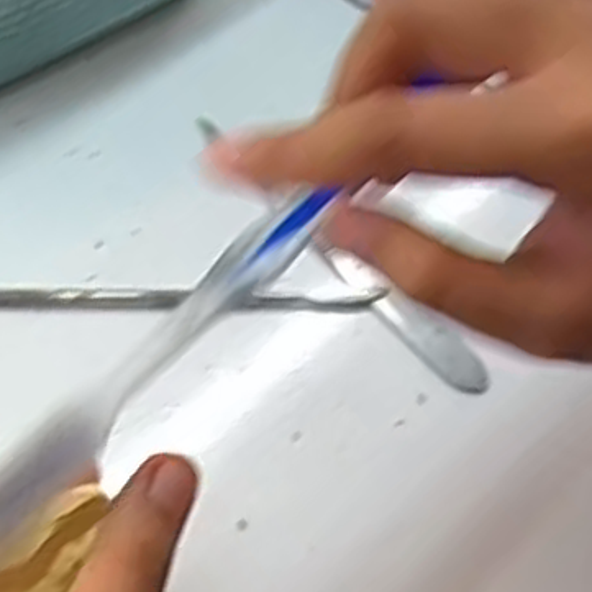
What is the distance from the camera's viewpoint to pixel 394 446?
31.8cm

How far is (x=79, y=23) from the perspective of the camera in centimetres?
38.8

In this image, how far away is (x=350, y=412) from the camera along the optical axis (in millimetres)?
321

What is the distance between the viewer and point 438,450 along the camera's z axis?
31.7 centimetres

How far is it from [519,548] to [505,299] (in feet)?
0.369

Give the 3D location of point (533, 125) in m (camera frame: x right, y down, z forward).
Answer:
(0.045, -0.032, 0.202)

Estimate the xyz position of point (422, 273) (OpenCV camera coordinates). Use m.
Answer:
(0.026, -0.005, 0.222)

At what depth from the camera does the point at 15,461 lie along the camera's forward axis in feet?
0.673

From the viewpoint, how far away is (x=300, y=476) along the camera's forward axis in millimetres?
310

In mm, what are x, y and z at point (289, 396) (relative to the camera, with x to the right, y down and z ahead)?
(-2, 31, 321)

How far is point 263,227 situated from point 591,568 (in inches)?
5.98

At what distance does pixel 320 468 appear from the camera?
0.312m

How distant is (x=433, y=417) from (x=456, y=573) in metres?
0.047

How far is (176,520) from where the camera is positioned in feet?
0.708

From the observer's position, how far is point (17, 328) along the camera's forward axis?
0.334 m
